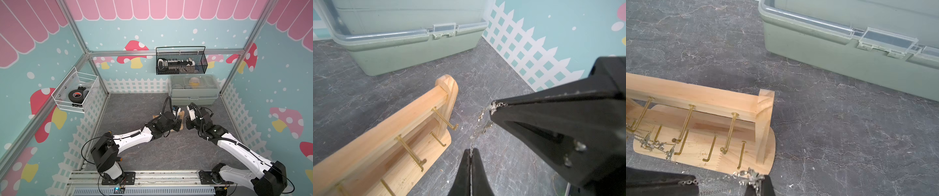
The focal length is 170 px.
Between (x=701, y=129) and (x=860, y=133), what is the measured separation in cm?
28.2

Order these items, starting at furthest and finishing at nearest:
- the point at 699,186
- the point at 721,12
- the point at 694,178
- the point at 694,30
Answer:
the point at 721,12, the point at 694,30, the point at 699,186, the point at 694,178

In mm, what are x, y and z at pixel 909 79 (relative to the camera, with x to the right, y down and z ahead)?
(226, -32, 343)

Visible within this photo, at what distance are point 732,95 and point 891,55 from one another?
0.877 feet

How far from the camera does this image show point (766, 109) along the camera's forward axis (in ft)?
0.420

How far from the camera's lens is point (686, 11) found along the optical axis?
0.433m

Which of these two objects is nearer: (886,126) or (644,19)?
(886,126)

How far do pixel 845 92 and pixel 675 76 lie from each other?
1.208 ft

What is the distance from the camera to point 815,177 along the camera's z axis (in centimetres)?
29.4

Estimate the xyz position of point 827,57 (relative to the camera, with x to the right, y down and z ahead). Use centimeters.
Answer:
(8.5, -7.6, 34.9)

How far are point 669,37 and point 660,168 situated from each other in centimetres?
29.5

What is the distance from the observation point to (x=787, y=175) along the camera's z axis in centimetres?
28.8

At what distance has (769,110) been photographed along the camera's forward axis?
0.419 ft

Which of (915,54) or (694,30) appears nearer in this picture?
(915,54)

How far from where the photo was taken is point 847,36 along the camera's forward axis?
0.949 ft

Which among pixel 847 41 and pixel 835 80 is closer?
pixel 847 41

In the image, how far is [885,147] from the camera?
1.095 feet

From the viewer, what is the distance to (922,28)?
0.283 meters

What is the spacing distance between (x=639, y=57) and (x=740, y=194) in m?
0.367

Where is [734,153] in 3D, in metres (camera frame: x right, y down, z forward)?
(-0.084, 0.089, 0.280)

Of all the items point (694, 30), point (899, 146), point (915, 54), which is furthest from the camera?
point (694, 30)

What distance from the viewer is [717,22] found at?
0.426 metres

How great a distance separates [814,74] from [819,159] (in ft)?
0.552
